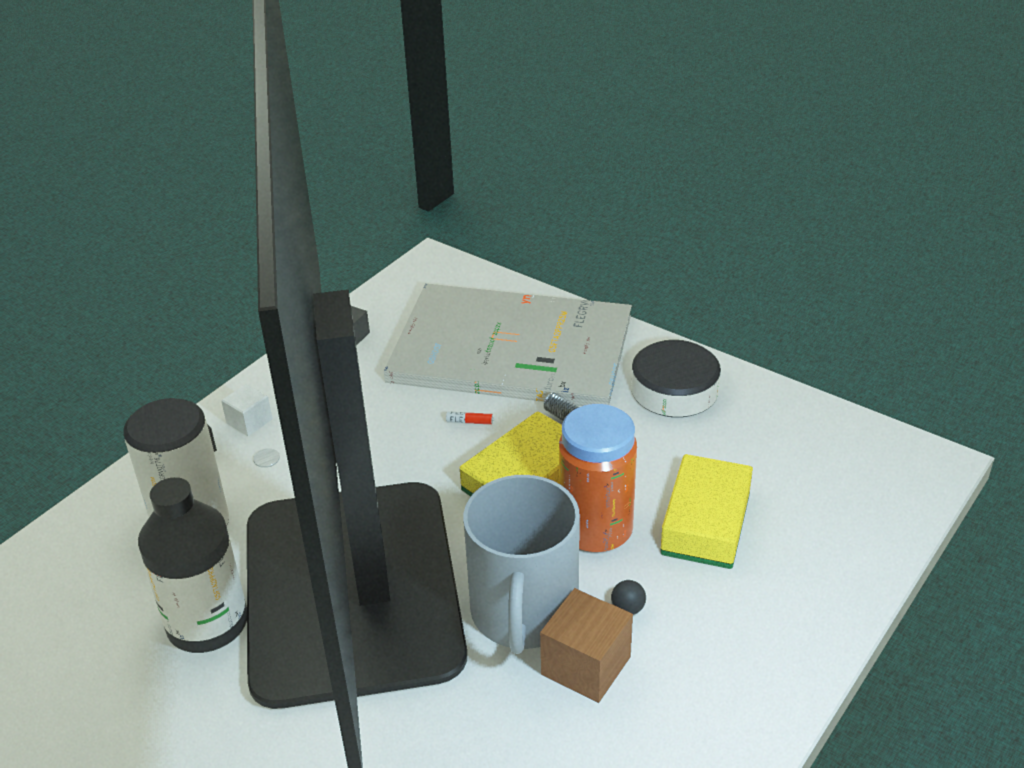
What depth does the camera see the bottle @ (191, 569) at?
922 mm.
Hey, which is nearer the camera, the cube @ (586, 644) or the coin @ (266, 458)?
The cube.
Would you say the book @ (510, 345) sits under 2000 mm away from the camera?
Yep.
